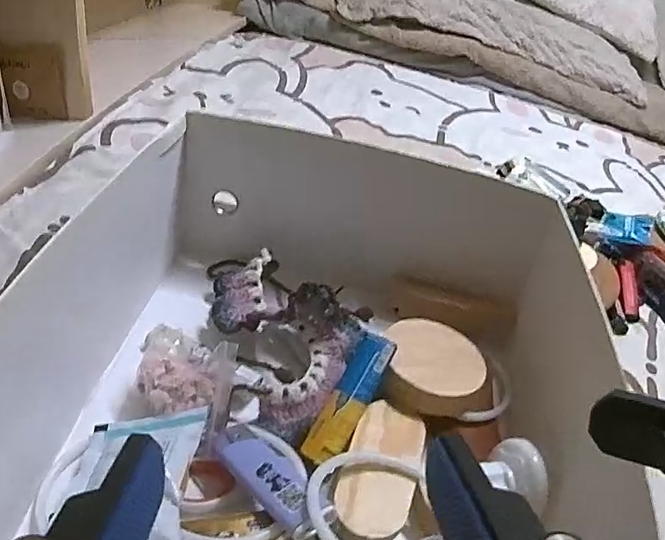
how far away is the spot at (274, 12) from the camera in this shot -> Around 0.949m.
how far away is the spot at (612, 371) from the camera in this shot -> Around 0.217m.
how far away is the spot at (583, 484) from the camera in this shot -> Around 0.210m.
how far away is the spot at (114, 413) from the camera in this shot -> Around 0.273m.
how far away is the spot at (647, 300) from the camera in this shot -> Around 0.488m.
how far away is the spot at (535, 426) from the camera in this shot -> Around 0.282m.
